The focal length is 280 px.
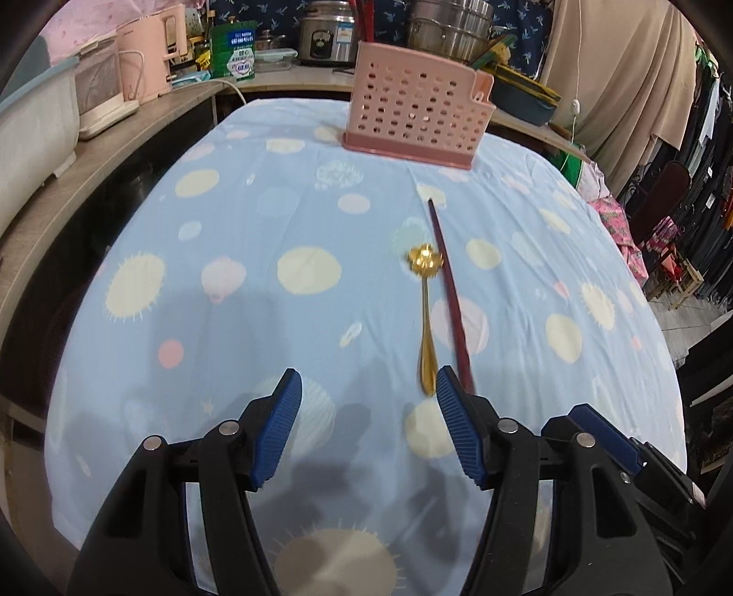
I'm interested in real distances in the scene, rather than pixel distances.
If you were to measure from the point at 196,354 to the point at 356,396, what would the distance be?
101mm

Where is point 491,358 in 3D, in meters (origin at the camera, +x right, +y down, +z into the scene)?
(0.087, 0.043, 0.180)

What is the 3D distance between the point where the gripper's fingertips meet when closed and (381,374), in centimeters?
3.5

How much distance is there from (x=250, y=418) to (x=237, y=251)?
0.15 m

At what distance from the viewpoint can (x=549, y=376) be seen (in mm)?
177

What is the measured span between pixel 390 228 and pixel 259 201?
124 mm

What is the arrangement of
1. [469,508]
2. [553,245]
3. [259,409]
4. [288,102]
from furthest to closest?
[288,102]
[553,245]
[469,508]
[259,409]

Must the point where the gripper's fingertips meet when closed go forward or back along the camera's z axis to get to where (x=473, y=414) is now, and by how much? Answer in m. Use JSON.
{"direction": "back", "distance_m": 0.049}

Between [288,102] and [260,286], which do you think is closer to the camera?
[260,286]

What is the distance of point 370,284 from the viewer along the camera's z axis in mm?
201

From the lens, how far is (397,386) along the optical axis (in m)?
0.16

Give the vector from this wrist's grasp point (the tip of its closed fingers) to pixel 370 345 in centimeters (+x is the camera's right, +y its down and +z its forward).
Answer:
(0.2, -0.5, 4.3)

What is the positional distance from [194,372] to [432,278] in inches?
7.09

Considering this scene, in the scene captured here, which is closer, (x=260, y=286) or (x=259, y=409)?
(x=259, y=409)

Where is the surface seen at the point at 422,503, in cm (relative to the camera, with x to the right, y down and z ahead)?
(3.0, 11.1, 12.0)

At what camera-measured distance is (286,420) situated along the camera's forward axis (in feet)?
0.31

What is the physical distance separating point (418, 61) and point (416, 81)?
0.03 m

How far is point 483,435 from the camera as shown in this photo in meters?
0.07

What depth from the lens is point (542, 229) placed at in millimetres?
289

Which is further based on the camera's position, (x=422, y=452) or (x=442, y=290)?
(x=442, y=290)

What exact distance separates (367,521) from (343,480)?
1.06 inches

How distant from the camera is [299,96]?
0.54 m

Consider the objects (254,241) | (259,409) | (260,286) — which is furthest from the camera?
(254,241)

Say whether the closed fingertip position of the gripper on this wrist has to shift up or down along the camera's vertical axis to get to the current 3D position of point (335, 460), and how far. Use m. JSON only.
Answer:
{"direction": "down", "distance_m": 0.051}

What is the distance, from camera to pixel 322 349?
16.7 centimetres

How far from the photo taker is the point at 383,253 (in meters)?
0.22

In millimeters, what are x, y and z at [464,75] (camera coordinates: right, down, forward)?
(113, -257, 237)
